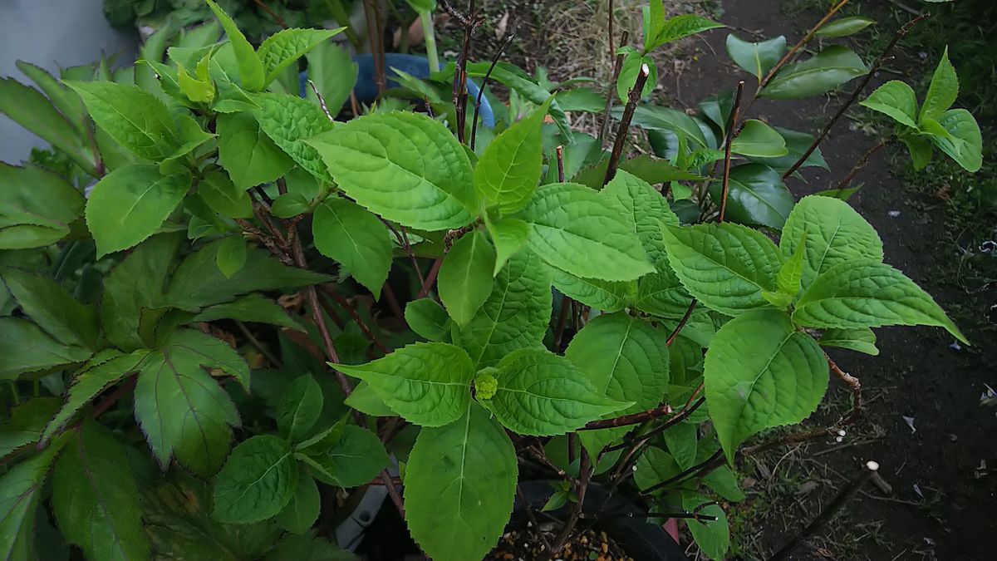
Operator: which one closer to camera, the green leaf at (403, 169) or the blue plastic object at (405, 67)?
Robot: The green leaf.
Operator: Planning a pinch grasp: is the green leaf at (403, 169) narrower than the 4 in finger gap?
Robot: Yes.
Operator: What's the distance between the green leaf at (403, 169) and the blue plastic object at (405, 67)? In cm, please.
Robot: Around 86.2 cm.
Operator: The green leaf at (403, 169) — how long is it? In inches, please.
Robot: Around 3.9 in.
